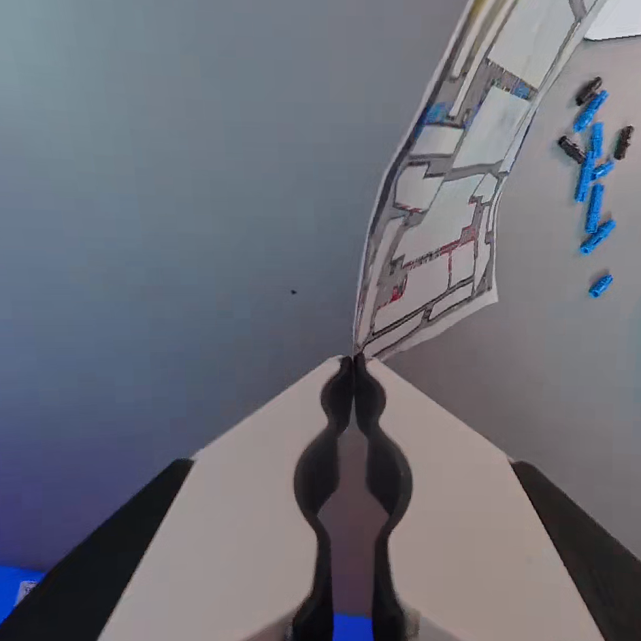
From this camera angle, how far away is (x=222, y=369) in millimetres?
218

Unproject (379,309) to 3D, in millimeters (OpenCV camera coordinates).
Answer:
(17, -1, 148)

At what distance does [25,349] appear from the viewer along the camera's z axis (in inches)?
7.63

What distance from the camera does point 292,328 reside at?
0.749ft

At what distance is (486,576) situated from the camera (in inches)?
2.71

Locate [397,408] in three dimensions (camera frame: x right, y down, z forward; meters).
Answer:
(0.016, 0.019, 0.109)

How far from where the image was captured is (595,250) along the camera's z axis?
0.290 metres

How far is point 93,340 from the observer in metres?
0.201

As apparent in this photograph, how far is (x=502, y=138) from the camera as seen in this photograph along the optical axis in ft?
0.528

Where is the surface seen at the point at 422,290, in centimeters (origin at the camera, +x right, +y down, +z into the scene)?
(3.1, -0.7, 16.1)

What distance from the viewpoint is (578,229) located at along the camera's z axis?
0.285 m

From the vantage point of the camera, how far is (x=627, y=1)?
0.950 ft

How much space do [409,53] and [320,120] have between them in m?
0.051
